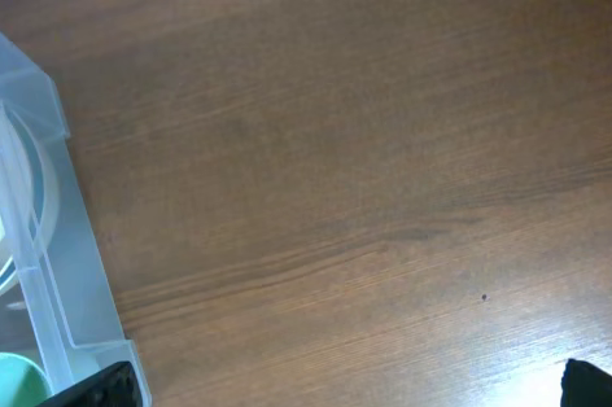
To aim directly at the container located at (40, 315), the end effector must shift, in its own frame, down.
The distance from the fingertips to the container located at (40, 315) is 25.7 cm.
